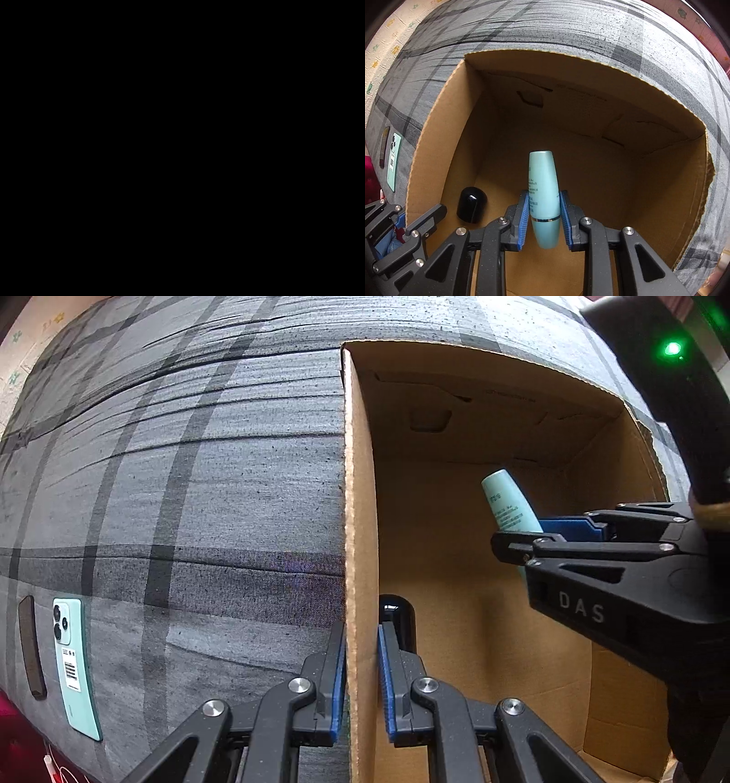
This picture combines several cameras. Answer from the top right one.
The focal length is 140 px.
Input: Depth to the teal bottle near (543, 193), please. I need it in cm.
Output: The camera is 10.3cm from the teal bottle near (543, 193).
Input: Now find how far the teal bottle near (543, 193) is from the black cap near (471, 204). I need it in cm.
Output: Somewhere around 9.9cm.
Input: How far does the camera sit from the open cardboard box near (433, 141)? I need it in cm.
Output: Roughly 9.1cm.
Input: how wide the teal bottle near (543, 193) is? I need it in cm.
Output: About 2.4cm.
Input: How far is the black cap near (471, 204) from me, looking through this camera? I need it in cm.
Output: Looks like 14.4cm.
